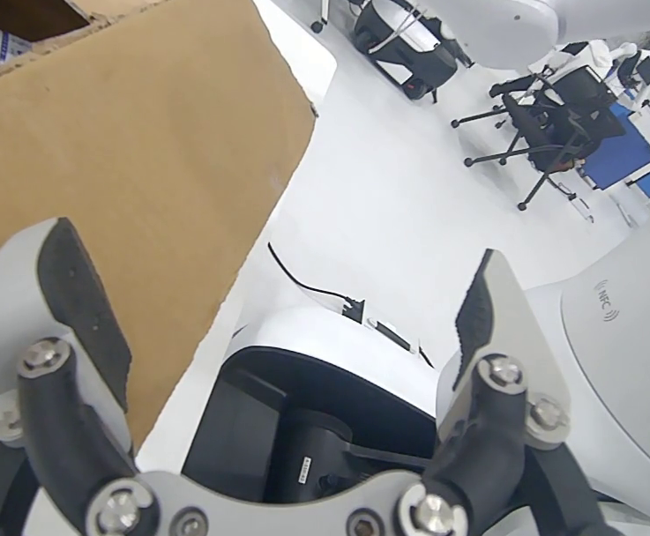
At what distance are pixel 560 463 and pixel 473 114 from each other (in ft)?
11.916

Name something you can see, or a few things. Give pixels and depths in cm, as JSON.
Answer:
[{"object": "box wall", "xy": [54, 165], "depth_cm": 13.0}]

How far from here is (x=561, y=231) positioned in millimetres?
3329

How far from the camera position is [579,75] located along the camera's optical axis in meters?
3.281

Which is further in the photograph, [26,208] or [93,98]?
[93,98]

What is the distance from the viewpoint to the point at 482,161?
2.999 meters

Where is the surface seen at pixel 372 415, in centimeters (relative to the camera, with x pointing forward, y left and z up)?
(82.4, -8.8, -27.6)

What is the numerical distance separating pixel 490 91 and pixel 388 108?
1.784 m

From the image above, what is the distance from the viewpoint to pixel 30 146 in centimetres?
12.3

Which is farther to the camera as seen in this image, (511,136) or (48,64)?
(511,136)

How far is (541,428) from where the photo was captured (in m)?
0.086

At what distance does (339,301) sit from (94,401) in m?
1.374

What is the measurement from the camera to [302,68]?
0.649 metres

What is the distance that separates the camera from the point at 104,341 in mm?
96

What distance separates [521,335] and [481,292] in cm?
1.6

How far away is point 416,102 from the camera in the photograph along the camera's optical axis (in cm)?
280.8

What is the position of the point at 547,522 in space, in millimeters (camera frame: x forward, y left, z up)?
(79, -39, -45)
